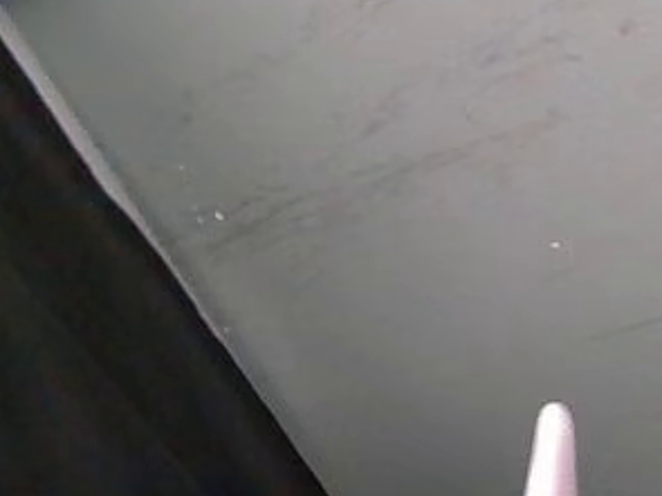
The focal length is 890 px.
Q: Is the separation between the point at [120, 84] and the camera under 0.42 m? Return a boolean.
A: false
Q: Is the point at [550, 189] less than 1 m from the camera? Return a boolean.
A: true
Q: Who's farther from the camera here, the point at [615, 7] or the point at [627, 405]?
A: the point at [627, 405]
Q: The point at [654, 111] or the point at [440, 438], farther from camera?
A: the point at [440, 438]
Q: what is distance of the point at [393, 194] to the camera
I need it in m.
A: about 0.785 m
Q: For the log: distance between the point at [393, 194] and the point at [550, 189]? I need it in m.
A: about 0.148 m
